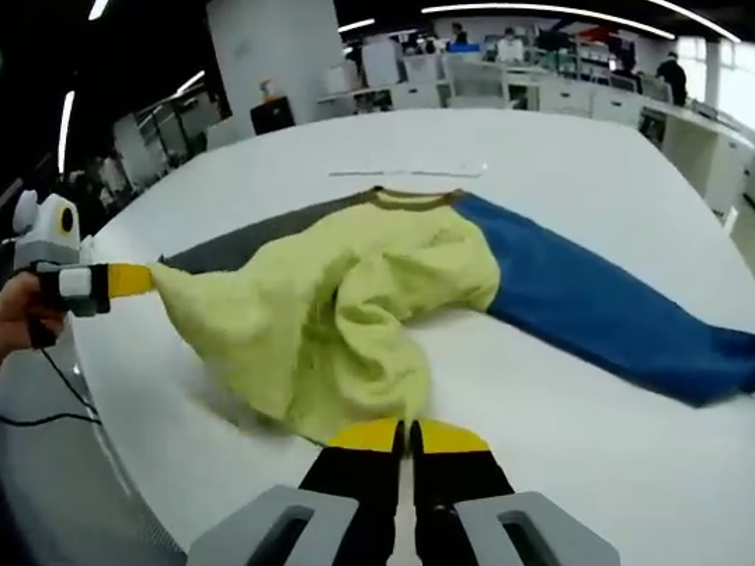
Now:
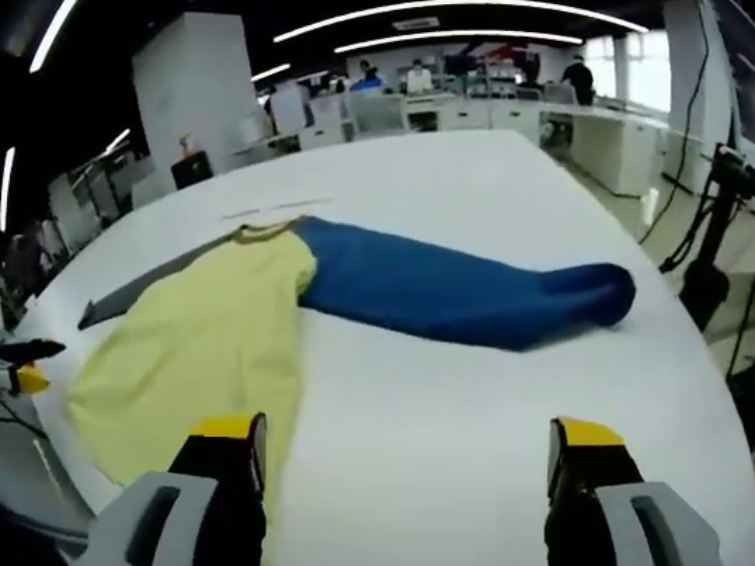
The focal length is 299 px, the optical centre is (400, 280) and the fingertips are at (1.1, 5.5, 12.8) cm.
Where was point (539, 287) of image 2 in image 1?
[713, 343]
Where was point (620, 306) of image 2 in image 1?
out of view
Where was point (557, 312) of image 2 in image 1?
[727, 375]
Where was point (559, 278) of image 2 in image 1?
[728, 338]
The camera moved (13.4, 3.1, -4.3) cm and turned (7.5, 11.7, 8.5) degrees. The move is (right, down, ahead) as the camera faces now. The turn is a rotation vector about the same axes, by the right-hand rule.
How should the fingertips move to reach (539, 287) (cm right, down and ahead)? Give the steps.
Same point in image 1: (713, 343)
Lens distortion: too large to triangulate
Estimated depth ≈ 23.2 cm
Right of the camera ≈ 11.7 cm
Down from the camera ≈ 0.6 cm
From the fingertips = (right, down, depth) - fingertips = (11.7, 0.6, 23.2) - (1.1, 5.5, 12.8) = (10.6, -4.9, 10.4) cm
Between the fingers? no
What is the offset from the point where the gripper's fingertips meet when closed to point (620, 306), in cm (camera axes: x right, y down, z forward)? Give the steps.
Same point in image 1: out of view, so can't triangulate
Estimated depth ≈ 19.0 cm
Right of the camera ≈ 17.5 cm
Down from the camera ≈ 2.1 cm
From the fingertips = (right, down, depth) - fingertips = (17.5, 2.1, 19.0) - (1.1, 5.5, 12.8) = (16.4, -3.4, 6.2) cm
Between the fingers? no
